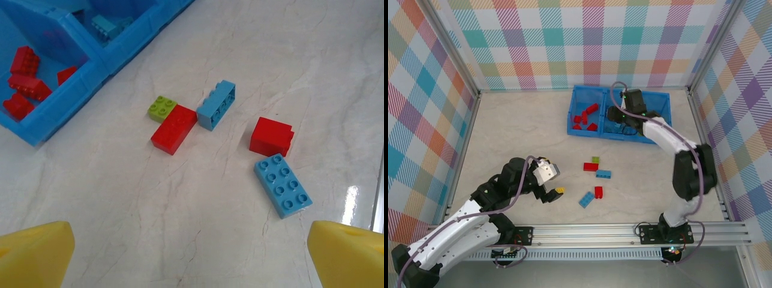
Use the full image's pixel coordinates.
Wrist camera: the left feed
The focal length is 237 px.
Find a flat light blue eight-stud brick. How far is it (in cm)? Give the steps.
Position in the image: (282, 185)
Edge pixels: (266, 158), (297, 211)
Apparent span = sqrt((297 - 266)^2 + (211 - 158)^2) = 61 px
Actual span ≈ 6.4 cm
Distance = focal length * actual span / apparent span = 237 * 6.4 / 61 = 24.9 cm
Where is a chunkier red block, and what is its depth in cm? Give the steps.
Position in the image: (271, 136)
Edge pixels: (252, 133), (290, 144)
Apparent span = sqrt((290 - 252)^2 + (144 - 133)^2) = 40 px
Actual span ≈ 4.3 cm
Distance = focal length * actual span / apparent span = 237 * 4.3 / 40 = 25.5 cm
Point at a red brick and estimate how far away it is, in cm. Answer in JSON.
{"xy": [173, 129], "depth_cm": 30.4}
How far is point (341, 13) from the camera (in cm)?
40.0
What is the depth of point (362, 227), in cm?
23.4
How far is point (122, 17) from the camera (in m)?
0.47
